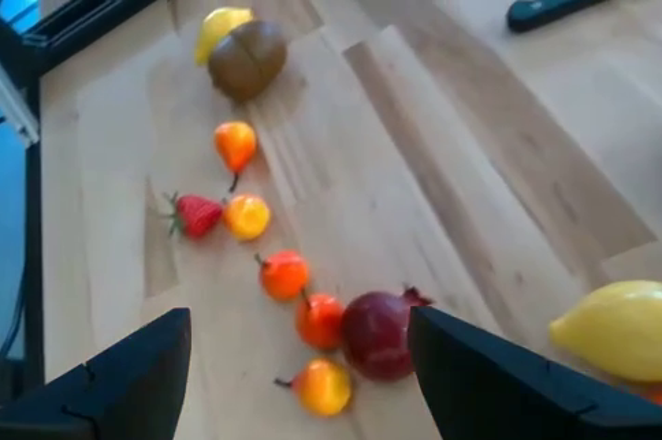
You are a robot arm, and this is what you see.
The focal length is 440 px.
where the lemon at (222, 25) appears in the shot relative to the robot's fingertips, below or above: above
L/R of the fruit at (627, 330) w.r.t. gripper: right
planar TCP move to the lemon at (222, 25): 0.047 metres to the left; 0.099 metres up
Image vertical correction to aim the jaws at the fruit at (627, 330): down
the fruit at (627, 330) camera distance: 0.188 metres
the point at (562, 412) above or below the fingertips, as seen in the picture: below
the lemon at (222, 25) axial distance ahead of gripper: 0.306 metres
